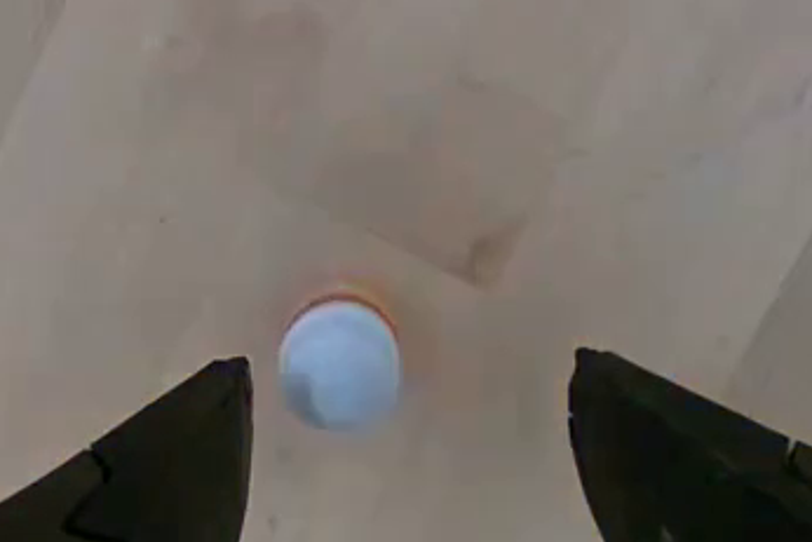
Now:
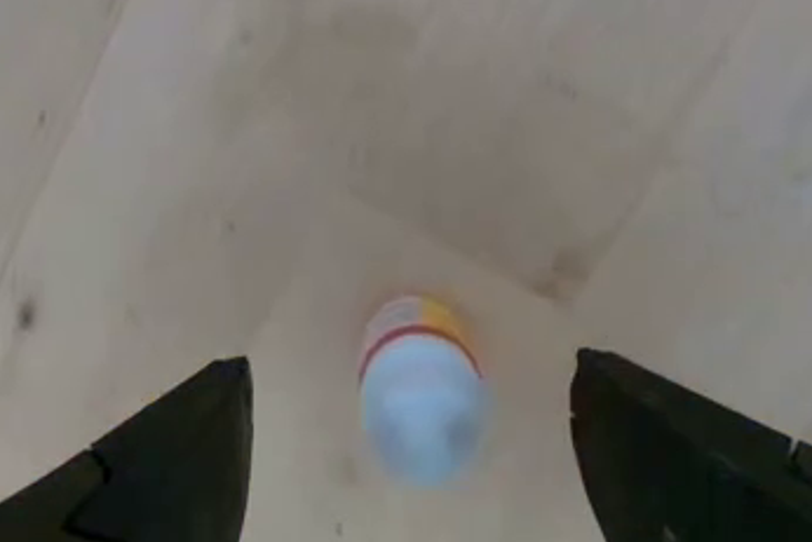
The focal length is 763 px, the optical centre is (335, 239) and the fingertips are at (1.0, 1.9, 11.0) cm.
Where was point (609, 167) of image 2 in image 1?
[518, 157]
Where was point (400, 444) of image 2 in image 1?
[325, 430]
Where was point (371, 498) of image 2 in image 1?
[305, 492]
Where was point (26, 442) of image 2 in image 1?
out of view
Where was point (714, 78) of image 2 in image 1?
[608, 74]
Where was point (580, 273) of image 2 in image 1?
[499, 258]
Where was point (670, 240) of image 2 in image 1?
[580, 223]
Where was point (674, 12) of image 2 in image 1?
[569, 15]
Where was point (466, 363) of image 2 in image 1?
[392, 347]
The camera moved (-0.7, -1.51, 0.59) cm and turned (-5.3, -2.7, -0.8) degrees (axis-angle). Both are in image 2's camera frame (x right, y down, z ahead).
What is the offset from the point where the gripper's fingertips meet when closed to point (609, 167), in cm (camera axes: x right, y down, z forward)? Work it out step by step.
Same point in image 1: (518, 157)
Lens distortion: small
Corrected for the turn = (518, 157) rotated by (5.3, 2.7, 0.8) degrees = (561, 86)
Parallax in y = 86 - 167 = -81 px
Pixels from centre = 86 - 239 = -153 px
Depth = (focal length · move down - pixels from centre · move ahead) / parallax = (763 · (-1.51) - (-153) · 0.59) / (-81) = (-1152.13 - (-90.27)) / (-81) = -1061.86 / (-81) = 13.1 cm
Right of the camera = (x - centre x) · depth / focal length = (609 - 335) · 13.1 / 763 = 4.7 cm
Down from the camera = (y - centre y) · depth / focal length = (167 - 239) · 13.1 / 763 = -1.2 cm
Offset = (right, down, depth) - fingertips = (4.7, -1.2, 13.1) - (1.0, 1.9, 11.0) = (3.7, -3.1, 2.1) cm
Would the fingertips close on that exact spot? no
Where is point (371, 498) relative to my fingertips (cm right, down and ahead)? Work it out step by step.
Same point in image 1: (305, 492)
Lens distortion: small
Corrected for the turn = (305, 492) rotated by (5.3, 2.7, 0.8) degrees = (338, 415)
Parallax in y = 415 - 498 = -83 px
Pixels from centre = 415 - 239 = 176 px
Depth = (focal length · move down - pixels from centre · move ahead) / parallax = (763 · (-1.51) - 176 · 0.59) / (-83) = (-1152.13 - 103.84) / (-83) = -1255.97 / (-83) = 15.1 cm
Right of the camera = (x - centre x) · depth / focal length = (371 - 335) · 15.1 / 763 = 0.7 cm
Down from the camera = (y - centre y) · depth / focal length = (498 - 239) · 15.1 / 763 = 5.1 cm
Offset = (right, down, depth) - fingertips = (0.7, 5.1, 15.1) - (1.0, 1.9, 11.0) = (-0.3, 3.2, 4.1) cm
Would the fingertips close on that exact spot? no
